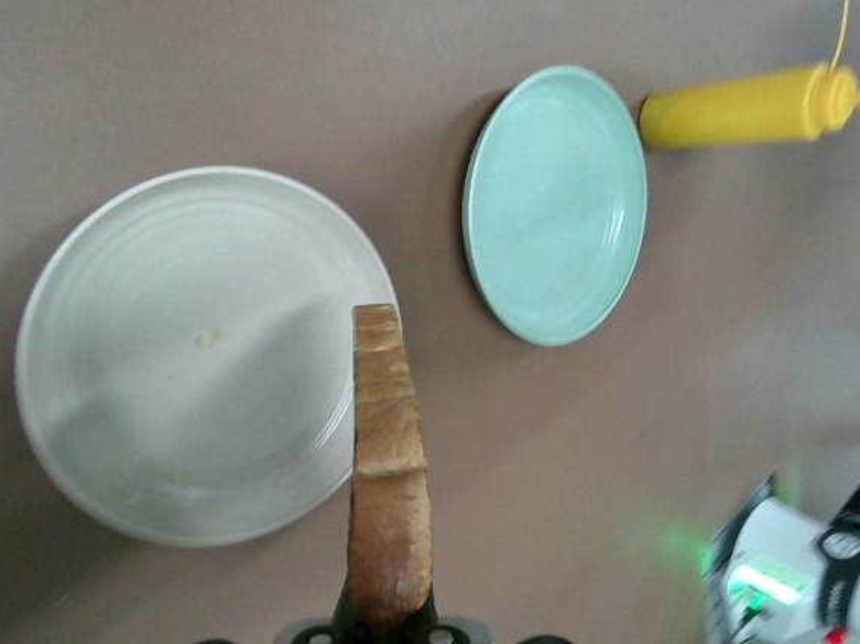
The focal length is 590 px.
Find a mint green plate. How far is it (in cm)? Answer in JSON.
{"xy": [555, 178], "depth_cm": 44.6}
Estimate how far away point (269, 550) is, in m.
0.368
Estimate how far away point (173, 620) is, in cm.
33.8
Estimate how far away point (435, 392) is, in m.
0.427
